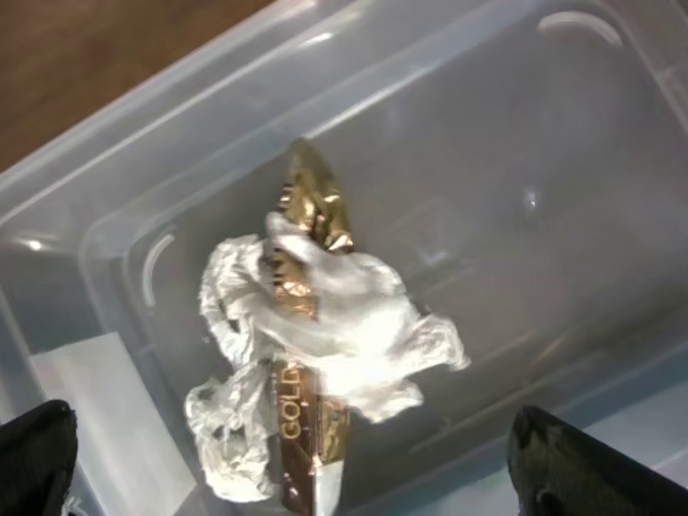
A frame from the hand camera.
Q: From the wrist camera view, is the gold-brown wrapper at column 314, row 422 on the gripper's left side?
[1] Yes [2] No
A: [2]
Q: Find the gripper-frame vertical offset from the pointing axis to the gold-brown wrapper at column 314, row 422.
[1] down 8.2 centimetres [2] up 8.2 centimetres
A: [1]
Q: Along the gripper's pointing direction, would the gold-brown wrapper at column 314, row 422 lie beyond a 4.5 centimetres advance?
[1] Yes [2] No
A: [1]
